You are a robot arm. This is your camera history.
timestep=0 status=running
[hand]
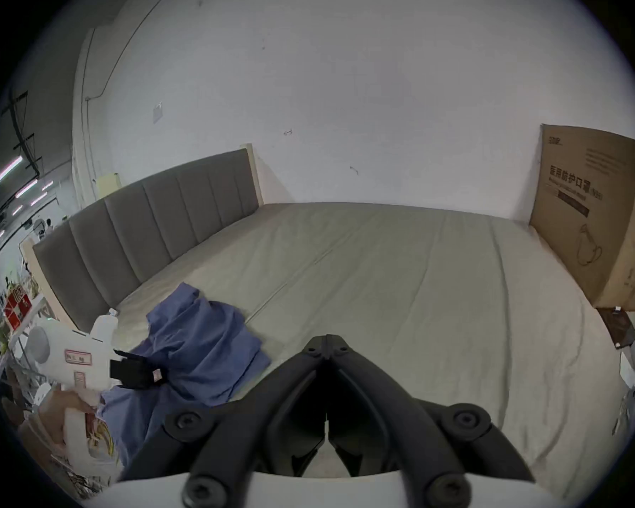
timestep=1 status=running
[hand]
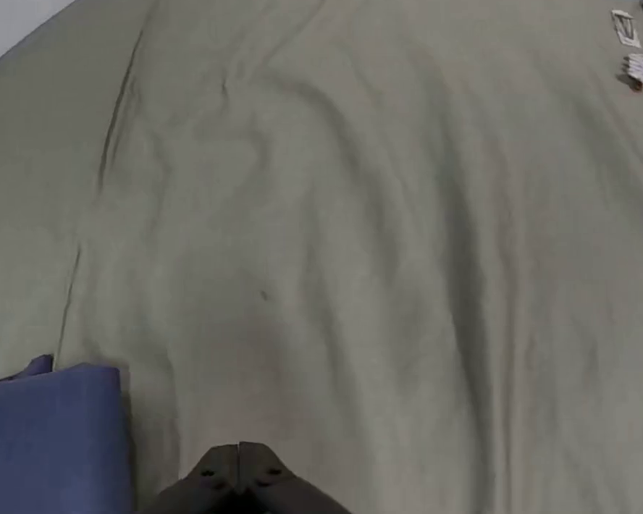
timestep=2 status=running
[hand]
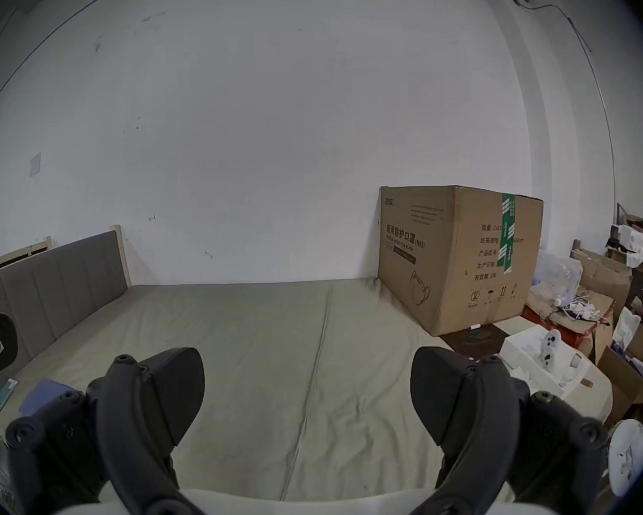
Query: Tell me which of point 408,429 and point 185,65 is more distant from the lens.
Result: point 185,65
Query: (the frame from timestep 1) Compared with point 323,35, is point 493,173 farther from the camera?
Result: no
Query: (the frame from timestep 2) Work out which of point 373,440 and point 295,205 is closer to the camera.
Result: point 373,440
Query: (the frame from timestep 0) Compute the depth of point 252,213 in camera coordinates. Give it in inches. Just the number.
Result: 44
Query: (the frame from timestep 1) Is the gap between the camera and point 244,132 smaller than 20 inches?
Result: yes
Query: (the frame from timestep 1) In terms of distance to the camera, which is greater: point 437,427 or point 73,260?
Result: point 73,260
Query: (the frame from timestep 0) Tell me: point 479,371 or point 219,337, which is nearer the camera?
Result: point 479,371
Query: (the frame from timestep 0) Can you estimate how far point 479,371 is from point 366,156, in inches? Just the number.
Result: 35
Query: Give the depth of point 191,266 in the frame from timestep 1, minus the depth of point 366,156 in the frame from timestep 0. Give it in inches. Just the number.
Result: -24
